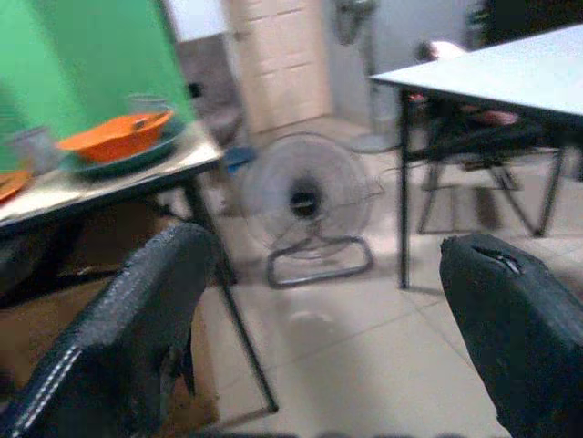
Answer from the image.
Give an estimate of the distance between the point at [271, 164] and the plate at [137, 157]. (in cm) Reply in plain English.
approx 61.6 cm
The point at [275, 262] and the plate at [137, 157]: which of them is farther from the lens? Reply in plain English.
The point at [275, 262], it's more distant.
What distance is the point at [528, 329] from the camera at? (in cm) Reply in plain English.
Maybe 6.7 cm.
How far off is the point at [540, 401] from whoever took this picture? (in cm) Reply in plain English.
Approximately 6.3 cm.
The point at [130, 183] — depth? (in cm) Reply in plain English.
Around 56.8 cm.
